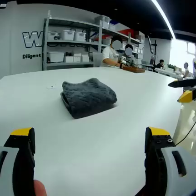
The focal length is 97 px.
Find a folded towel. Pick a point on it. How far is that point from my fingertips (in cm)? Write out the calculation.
Where the fingertips would meet: pixel (87, 123), depth ≈ 12.4 cm
Folded towel: pixel (87, 96), depth ≈ 32.5 cm
Ahead = object depth - fingertip depth = 32.5 - 12.4 = 20.1 cm
Right of the fingertips ≈ 0.0 cm
Down from the fingertips ≈ -1.7 cm
Distance = sqrt(ahead^2 + right^2 + down^2) = sqrt(20.1^2 + 0.0^2 + (-1.7)^2) = 20.2 cm
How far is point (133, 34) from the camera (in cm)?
442.7
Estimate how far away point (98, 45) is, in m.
2.575
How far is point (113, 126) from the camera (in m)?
0.261
